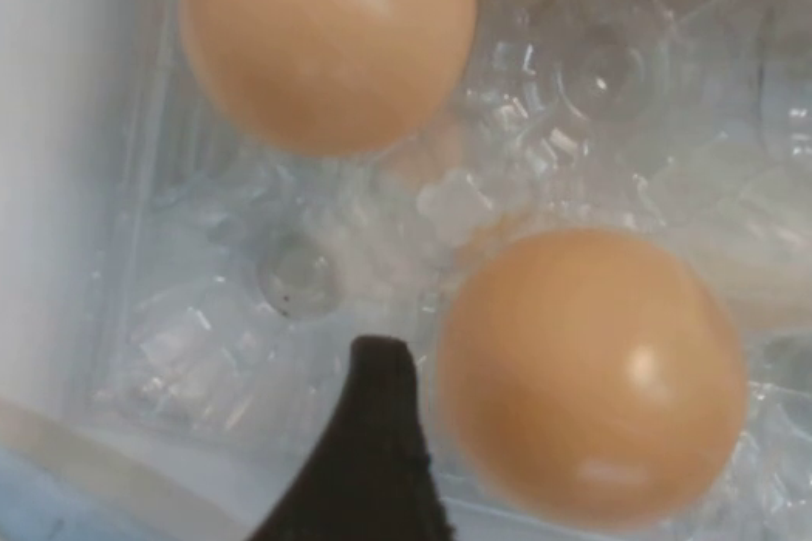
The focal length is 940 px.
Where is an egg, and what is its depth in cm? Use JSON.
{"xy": [591, 374], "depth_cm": 13.0}
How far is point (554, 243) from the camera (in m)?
0.143
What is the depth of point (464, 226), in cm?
18.1
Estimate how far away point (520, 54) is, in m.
0.173
